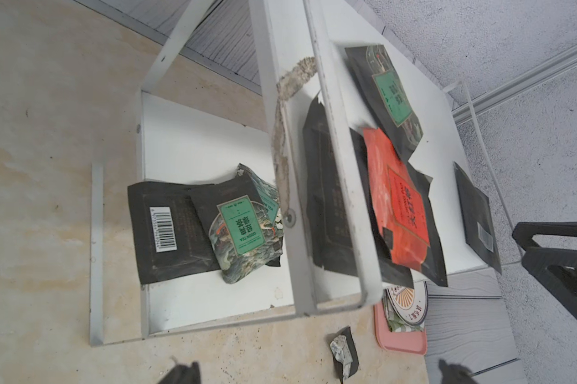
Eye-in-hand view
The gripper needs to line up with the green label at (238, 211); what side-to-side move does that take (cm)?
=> 6.8 cm to the left.
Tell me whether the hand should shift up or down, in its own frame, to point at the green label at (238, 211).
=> Down.
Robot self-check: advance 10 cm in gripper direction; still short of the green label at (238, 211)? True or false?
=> True.
